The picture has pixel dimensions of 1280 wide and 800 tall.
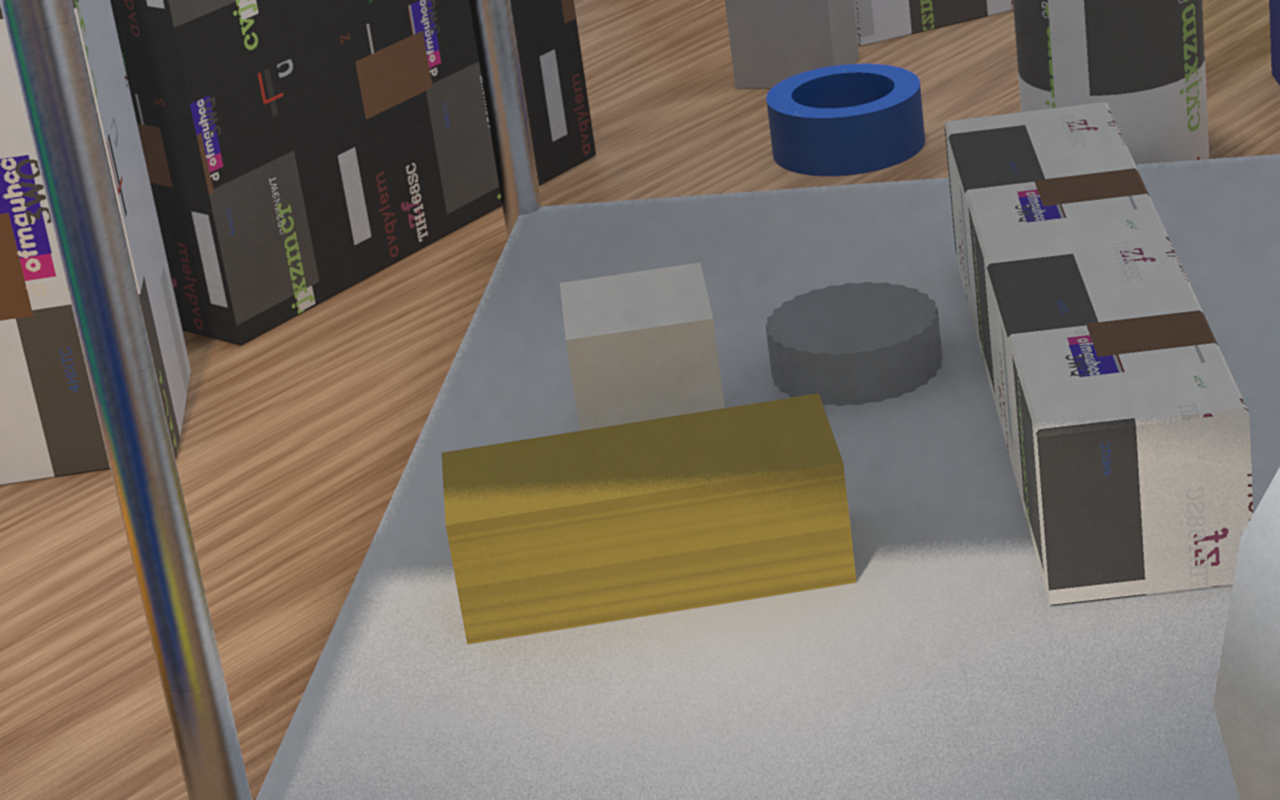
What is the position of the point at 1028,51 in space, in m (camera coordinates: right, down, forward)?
(0.110, -0.099, 0.794)

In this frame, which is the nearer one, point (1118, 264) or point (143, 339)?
point (143, 339)

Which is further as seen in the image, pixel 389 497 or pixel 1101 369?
pixel 389 497

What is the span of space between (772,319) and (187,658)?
0.735 feet

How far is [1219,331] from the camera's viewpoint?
680 millimetres

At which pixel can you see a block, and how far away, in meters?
[647,518], 0.581 meters

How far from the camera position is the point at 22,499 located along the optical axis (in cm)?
71.9

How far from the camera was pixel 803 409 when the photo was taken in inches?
23.81

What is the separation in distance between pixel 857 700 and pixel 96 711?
6.93 inches

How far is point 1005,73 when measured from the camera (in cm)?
91.3

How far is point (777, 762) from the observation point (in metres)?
0.534

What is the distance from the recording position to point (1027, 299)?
61.4cm

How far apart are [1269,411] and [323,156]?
0.964 ft

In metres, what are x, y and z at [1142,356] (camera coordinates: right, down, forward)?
(0.104, -0.009, 0.581)

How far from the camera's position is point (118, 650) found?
64.1cm

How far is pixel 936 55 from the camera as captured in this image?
938mm

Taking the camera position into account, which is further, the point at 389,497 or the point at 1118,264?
the point at 389,497
